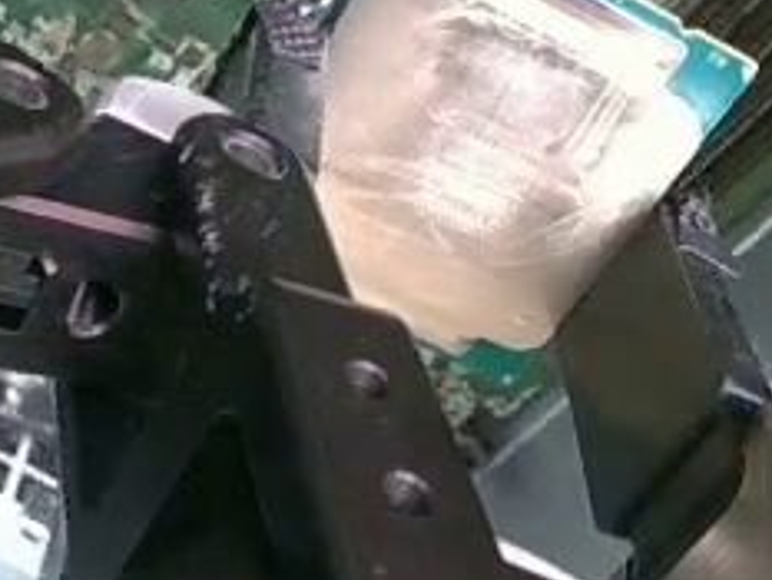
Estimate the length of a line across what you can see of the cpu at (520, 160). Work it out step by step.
True span ≈ 4.0 cm
Edges: (327, 52), (633, 224)
Apparent span = sqrt((633 - 327)^2 + (224 - 52)^2) = 351 px
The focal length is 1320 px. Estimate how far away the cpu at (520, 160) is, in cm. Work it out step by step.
Depth = focal length * true span / apparent span = 1320 * 4.0 / 351 = 15.0 cm
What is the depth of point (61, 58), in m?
0.285
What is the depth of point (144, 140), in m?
0.118
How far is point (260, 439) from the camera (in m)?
0.084
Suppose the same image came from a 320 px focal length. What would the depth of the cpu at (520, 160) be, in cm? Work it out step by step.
Depth = focal length * true span / apparent span = 320 * 4.0 / 351 = 3.6 cm
